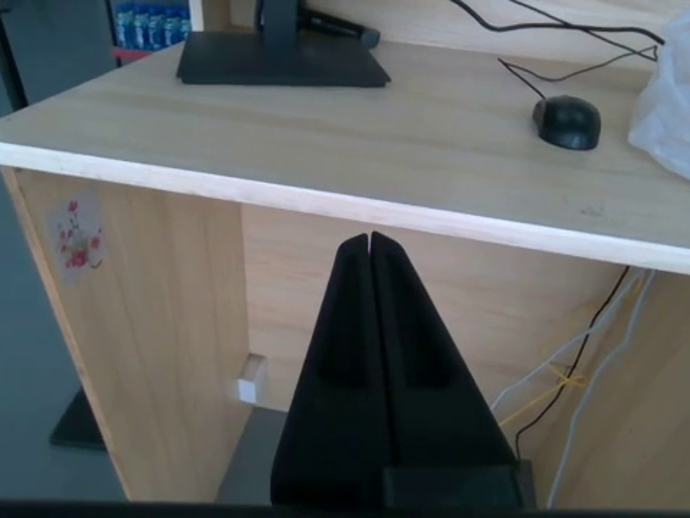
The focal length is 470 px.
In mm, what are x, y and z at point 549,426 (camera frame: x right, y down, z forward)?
(439, 363, 1012)

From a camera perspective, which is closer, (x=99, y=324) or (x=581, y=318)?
(x=99, y=324)

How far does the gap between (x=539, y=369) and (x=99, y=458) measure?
1012 mm

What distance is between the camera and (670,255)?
296 millimetres

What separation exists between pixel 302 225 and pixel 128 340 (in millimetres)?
381

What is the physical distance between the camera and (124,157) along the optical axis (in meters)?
0.327

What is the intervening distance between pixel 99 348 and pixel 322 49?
16.28 inches

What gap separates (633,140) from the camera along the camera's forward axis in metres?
0.409

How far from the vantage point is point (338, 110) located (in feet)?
1.407

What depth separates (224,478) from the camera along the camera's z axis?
102.9cm

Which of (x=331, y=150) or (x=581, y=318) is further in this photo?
(x=581, y=318)

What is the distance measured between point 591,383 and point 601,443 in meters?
0.105

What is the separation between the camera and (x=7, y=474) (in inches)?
41.03

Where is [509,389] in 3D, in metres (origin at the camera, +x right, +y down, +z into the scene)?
(0.348, 0.280, 1.003)

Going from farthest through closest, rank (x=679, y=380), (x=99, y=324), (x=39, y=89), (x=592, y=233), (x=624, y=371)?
(x=39, y=89)
(x=624, y=371)
(x=679, y=380)
(x=99, y=324)
(x=592, y=233)

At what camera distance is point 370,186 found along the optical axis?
32.2 cm

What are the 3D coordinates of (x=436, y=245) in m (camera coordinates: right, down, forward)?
(0.156, -0.021, 0.828)

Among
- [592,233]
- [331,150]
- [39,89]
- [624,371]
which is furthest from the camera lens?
[39,89]

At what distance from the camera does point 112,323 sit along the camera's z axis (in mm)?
502

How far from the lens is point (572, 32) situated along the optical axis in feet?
2.104

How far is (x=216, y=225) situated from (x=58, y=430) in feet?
2.412

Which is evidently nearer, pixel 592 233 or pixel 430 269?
pixel 592 233

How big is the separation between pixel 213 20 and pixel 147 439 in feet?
1.912
